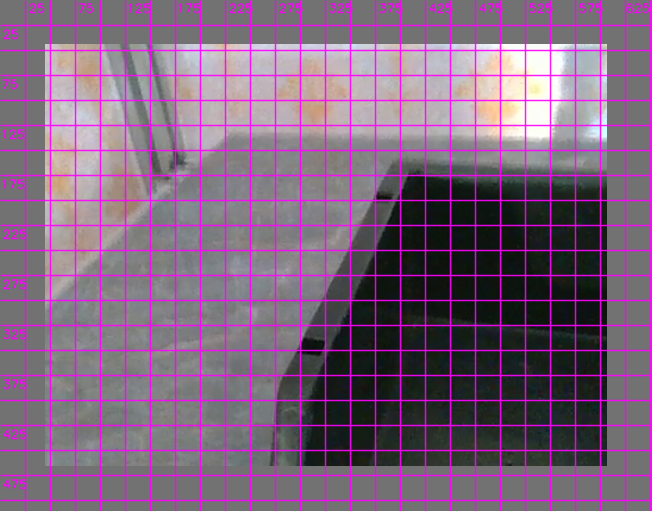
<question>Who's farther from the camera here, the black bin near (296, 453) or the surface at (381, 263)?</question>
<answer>The surface at (381, 263) is the more distant one.</answer>
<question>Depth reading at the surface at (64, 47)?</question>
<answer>Looks like 44.5 cm.</answer>
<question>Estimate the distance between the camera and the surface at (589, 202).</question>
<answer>Depth: 23.9 cm.</answer>
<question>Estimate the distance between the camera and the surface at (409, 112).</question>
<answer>Maybe 48.5 cm.</answer>
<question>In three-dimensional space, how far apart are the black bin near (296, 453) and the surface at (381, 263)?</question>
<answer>About 8.7 cm.</answer>
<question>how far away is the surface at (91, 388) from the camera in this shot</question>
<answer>Approximately 27.3 cm.</answer>
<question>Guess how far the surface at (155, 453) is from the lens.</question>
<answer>Depth: 23.7 cm.</answer>
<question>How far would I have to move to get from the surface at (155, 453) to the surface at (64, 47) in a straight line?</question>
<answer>They're about 33.8 cm apart.</answer>
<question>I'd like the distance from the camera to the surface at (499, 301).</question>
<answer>It's roughly 27.4 cm from the lens.</answer>
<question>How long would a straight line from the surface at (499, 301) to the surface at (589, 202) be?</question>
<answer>They're about 5.9 cm apart.</answer>
